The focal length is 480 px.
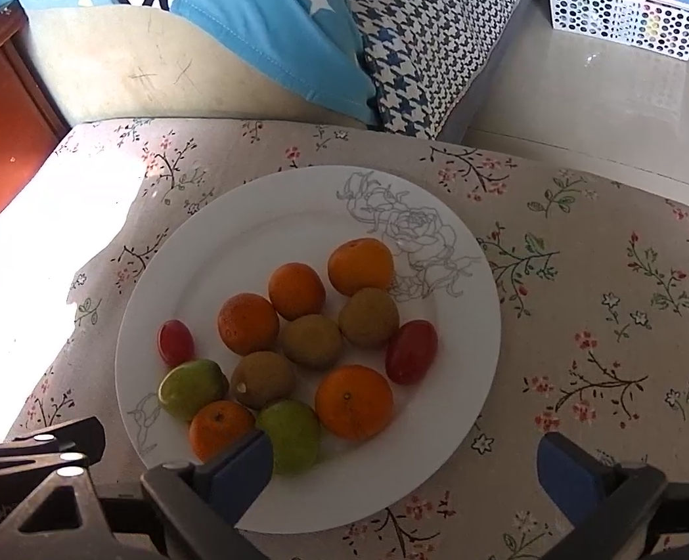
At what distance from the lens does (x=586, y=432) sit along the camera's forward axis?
196mm

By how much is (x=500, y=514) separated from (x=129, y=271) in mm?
266

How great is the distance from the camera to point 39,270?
0.337 metres

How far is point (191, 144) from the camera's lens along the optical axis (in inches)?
13.97

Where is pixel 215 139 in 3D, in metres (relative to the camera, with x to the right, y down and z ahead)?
(-0.099, -0.106, 0.350)

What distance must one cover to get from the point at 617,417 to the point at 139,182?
14.03 inches

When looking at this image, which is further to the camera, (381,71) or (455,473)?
(381,71)

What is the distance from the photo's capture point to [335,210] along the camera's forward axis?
0.923 ft

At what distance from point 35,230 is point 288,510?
0.332 meters

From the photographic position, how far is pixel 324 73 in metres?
0.311

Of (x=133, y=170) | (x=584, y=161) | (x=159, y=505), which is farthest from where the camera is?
(x=584, y=161)

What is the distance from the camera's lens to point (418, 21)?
0.439 metres

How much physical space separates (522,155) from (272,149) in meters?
0.564

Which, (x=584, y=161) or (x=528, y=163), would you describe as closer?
(x=528, y=163)

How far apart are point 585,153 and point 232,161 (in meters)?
0.656

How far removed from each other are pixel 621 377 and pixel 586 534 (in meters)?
0.175

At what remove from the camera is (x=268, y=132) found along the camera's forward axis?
337 mm

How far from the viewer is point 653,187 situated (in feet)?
2.222

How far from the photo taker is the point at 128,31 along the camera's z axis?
0.319m

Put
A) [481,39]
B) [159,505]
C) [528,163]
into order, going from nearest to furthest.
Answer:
[159,505], [528,163], [481,39]

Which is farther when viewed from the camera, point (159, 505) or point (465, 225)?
point (465, 225)

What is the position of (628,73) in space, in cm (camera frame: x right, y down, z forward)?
(59.4, -46.7, 86.0)

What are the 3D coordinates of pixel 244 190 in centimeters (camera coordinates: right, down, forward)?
(-6.3, -5.6, 29.8)
